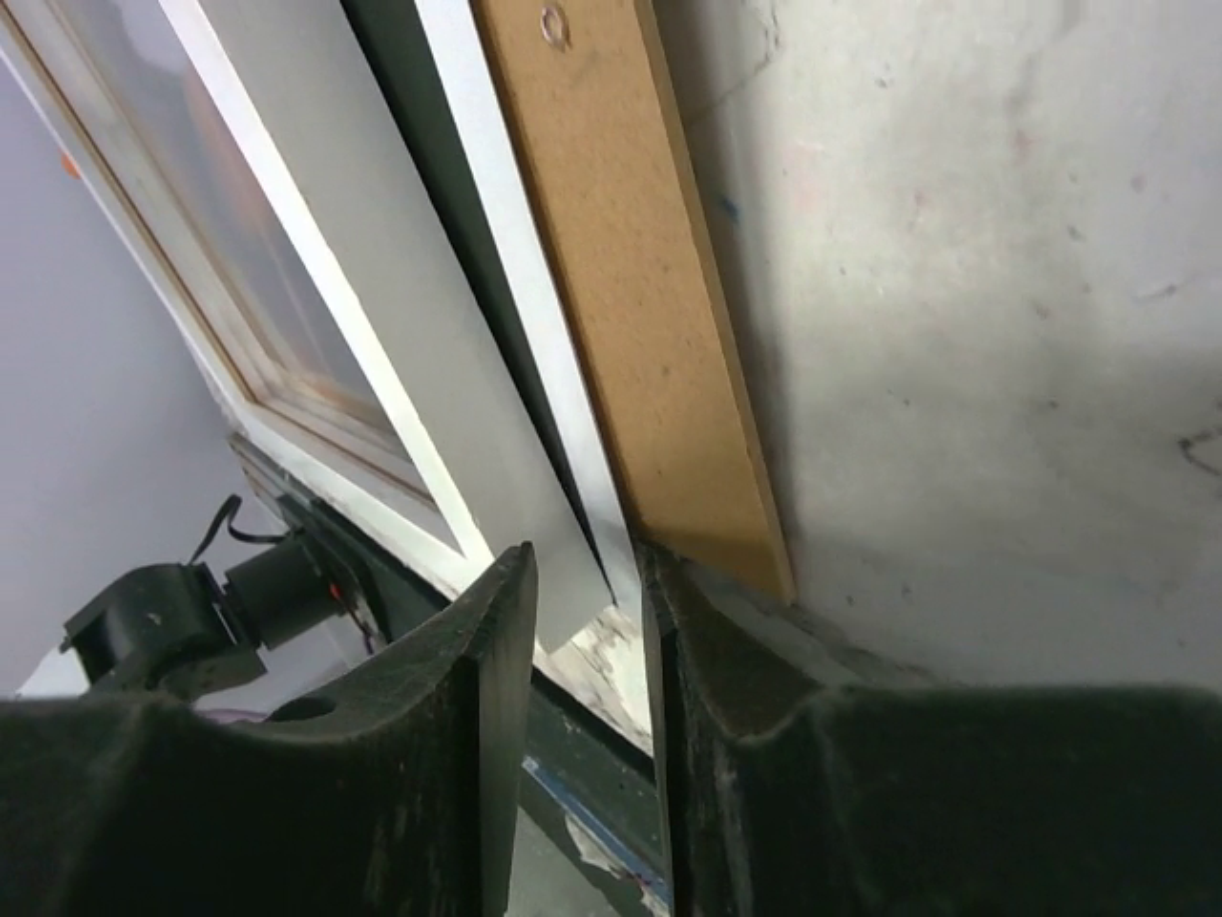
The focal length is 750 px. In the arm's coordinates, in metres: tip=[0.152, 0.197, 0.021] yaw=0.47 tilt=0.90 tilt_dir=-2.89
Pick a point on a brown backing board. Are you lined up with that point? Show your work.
Brown backing board: pixel (587, 100)
Going straight down, the gripper lands at: (612, 547)
Gap right in the image ≈ 0.009 m (measured in the arm's xy plane; from this camera angle, the point appears left of the landing spot)
Gap up in the image ≈ 0.088 m
Image right, in the arm's axes = (cos(yaw), sin(yaw)) = (cos(0.47), sin(0.47)) = (0.892, 0.453)
Image up, in the arm's axes = (-sin(yaw), cos(yaw)) = (-0.453, 0.892)
Move = gap right · image right + gap up · image up = 0.009 · (0.892, 0.453) + 0.088 · (-0.453, 0.892) = (-0.032, 0.083) m
New position = tip + move = (0.152, 0.197) + (-0.032, 0.083) = (0.120, 0.280) m
Distance to move = √((-0.032)² + 0.083²) = 0.089 m
Lined up (within 0.02 m)? 0.089 ≥ 0.02, so no
